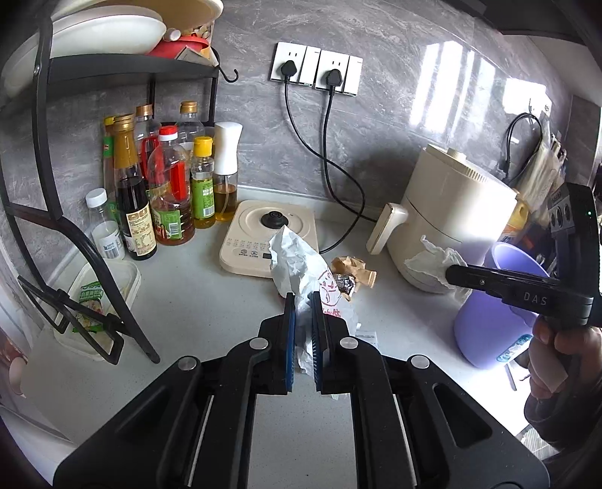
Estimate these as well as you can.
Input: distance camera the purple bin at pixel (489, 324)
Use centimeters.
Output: approx. 24.0 centimeters
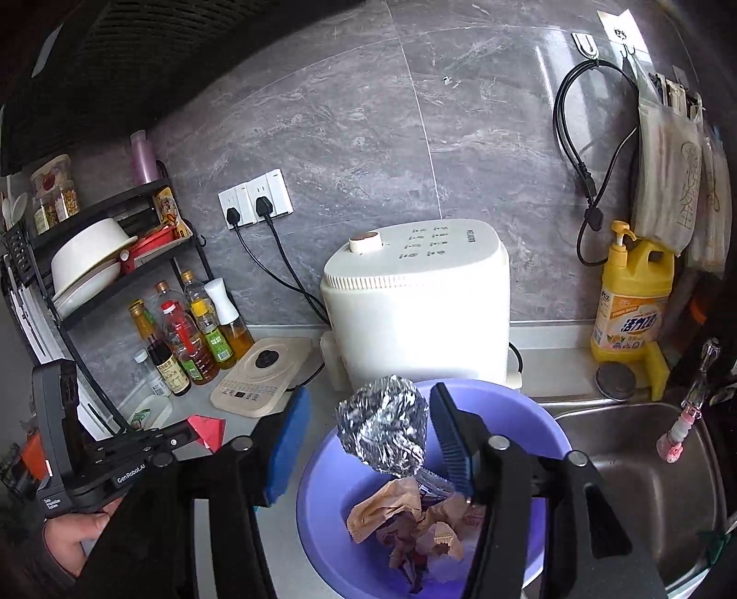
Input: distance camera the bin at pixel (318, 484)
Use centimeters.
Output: approx. 18.5 centimeters
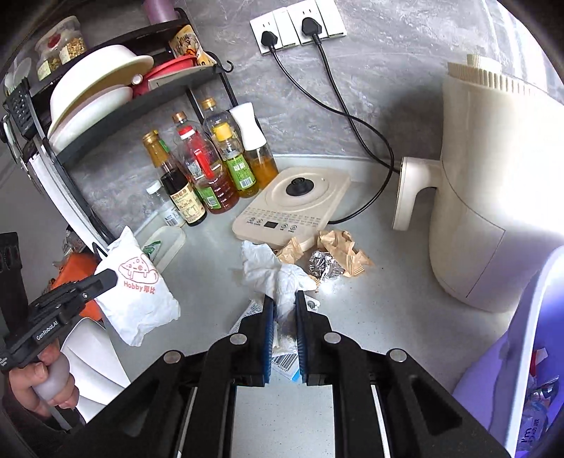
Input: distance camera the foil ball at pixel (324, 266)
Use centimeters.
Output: approx. 26.3 centimeters
